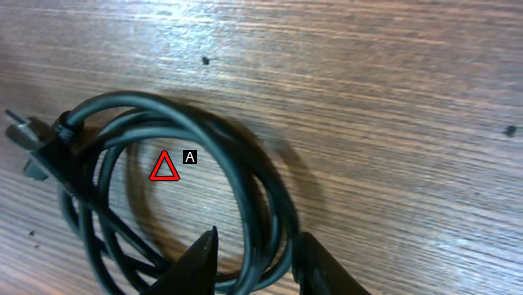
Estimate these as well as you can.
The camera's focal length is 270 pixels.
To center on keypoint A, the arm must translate left.
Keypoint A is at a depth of 12 cm.
